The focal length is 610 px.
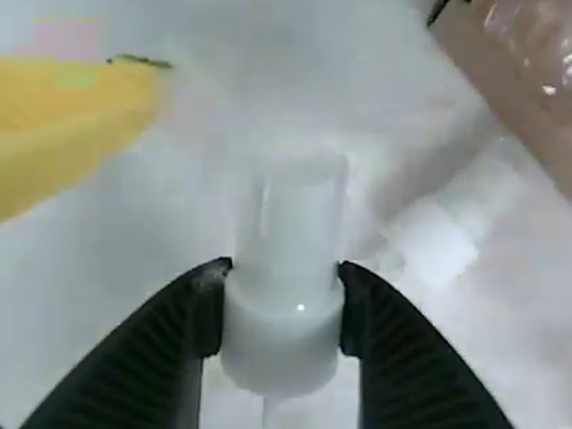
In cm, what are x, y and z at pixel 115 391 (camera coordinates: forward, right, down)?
(9.7, -2.7, 2.8)

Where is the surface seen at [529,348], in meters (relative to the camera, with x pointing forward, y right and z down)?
(0.177, 0.071, 0.039)

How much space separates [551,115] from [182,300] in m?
0.109

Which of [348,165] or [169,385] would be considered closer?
[169,385]

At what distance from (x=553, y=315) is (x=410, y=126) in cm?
6.9

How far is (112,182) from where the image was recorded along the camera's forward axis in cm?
18.5

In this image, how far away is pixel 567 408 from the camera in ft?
0.580

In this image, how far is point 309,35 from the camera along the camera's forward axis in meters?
0.175

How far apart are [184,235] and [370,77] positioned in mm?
72

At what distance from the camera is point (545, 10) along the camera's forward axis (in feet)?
0.509

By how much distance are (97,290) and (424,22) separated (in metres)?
0.125

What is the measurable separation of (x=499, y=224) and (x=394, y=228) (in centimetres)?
3.0

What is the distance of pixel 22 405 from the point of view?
7.68 inches

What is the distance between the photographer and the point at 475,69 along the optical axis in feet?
0.541

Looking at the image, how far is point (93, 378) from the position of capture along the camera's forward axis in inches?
3.91

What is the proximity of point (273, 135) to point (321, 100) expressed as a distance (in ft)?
0.057

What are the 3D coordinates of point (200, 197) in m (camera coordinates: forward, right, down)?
(0.182, -0.026, -0.005)

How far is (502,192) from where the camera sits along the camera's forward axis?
0.567 ft

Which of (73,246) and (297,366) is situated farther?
(73,246)

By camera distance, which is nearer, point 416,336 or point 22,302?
point 416,336

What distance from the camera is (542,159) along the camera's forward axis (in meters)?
0.169
